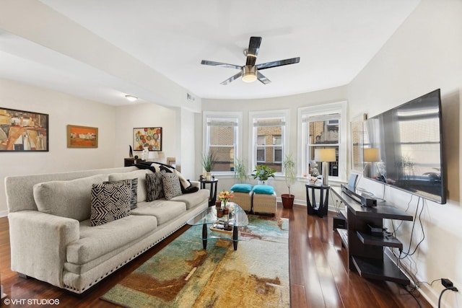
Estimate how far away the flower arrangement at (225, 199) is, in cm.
256.6
